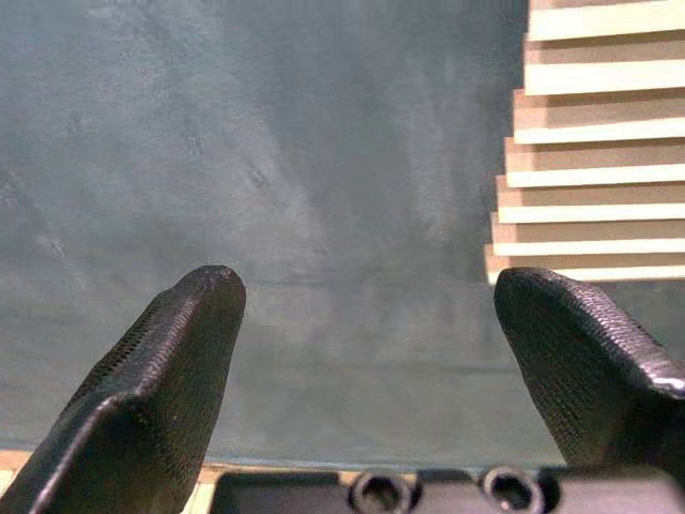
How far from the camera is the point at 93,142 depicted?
21.3 cm

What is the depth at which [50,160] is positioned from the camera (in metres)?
0.22

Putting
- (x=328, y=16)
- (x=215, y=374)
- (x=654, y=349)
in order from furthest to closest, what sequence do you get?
1. (x=328, y=16)
2. (x=215, y=374)
3. (x=654, y=349)

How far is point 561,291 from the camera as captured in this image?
7.8 centimetres

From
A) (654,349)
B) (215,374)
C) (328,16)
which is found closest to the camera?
(654,349)

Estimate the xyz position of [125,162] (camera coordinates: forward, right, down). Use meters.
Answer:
(0.217, -0.109, -0.045)

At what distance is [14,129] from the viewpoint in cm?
21.6

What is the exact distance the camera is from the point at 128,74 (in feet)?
0.62

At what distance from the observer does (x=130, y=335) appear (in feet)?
0.23

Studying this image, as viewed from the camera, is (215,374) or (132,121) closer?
(215,374)

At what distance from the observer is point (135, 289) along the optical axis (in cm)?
26.8

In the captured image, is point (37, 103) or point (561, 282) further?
point (37, 103)

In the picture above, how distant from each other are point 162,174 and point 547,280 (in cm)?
19.3

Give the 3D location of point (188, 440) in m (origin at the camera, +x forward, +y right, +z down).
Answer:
(0.070, -0.025, 0.030)

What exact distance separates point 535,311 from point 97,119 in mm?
209

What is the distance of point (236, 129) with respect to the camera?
0.20m

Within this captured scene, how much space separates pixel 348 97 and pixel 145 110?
3.74 inches

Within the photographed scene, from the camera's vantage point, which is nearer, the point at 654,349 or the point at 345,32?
the point at 654,349

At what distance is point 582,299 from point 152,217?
0.719ft

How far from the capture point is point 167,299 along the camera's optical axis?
7.8 centimetres

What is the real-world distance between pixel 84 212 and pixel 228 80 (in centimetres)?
12.0

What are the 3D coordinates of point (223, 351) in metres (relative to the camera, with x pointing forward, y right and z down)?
(0.088, -0.024, 0.020)

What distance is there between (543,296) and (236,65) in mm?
157
